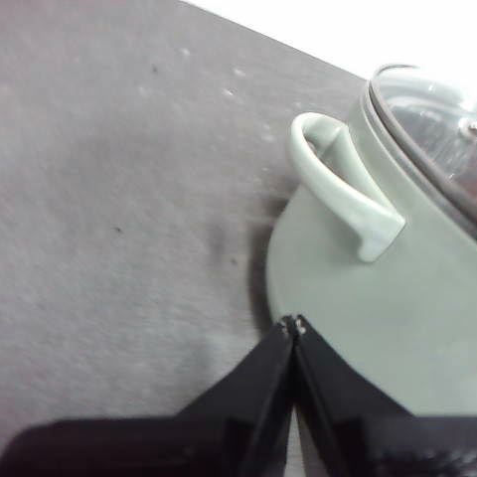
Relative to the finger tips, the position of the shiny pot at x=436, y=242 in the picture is higher.
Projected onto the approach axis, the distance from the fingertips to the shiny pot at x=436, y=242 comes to 1.6 inches.
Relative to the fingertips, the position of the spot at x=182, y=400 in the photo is lower.
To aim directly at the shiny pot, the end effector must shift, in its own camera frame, up.
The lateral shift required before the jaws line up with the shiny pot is 2.1 inches right.
